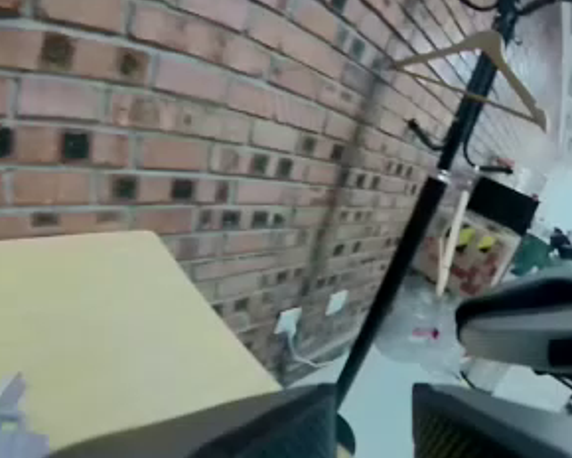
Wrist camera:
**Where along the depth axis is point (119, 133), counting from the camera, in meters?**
0.425 m.

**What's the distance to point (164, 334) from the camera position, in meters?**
0.322 m.

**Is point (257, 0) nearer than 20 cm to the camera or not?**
No.

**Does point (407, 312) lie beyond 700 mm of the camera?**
Yes.

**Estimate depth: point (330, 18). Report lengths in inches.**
20.4 in.

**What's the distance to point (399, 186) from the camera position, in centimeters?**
97.5 cm.

